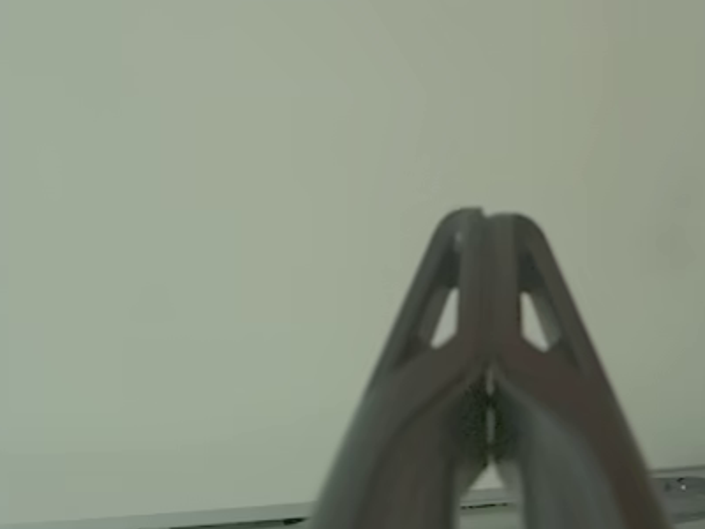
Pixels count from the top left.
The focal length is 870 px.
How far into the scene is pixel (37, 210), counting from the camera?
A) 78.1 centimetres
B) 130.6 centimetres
A) 78.1 centimetres
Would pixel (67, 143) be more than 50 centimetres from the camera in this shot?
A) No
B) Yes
B) Yes
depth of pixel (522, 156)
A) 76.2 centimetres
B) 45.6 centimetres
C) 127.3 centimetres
A) 76.2 centimetres
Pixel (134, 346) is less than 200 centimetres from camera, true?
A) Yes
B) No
A) Yes
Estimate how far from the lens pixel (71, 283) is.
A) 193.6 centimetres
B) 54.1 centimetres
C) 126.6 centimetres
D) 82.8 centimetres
D) 82.8 centimetres
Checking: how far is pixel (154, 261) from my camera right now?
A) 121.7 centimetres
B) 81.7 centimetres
B) 81.7 centimetres
